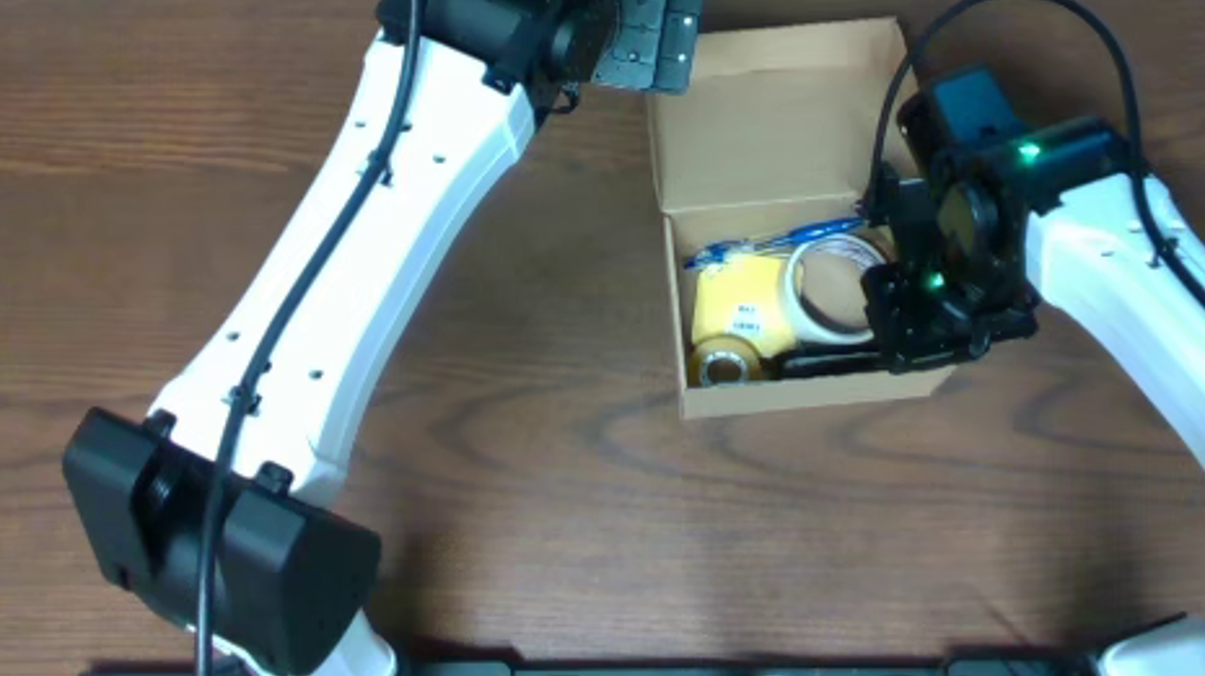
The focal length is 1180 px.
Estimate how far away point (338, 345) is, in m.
0.430
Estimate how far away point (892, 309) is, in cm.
73.4
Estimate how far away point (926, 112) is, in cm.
68.6
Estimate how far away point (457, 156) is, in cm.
45.4
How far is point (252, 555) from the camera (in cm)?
40.3
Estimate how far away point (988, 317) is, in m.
0.699
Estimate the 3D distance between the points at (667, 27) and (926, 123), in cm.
16.0
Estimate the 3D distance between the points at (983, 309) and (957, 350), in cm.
4.9
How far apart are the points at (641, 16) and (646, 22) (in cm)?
0.4
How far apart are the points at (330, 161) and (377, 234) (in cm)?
3.6
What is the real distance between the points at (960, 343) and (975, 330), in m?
0.021
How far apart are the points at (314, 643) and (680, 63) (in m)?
0.363
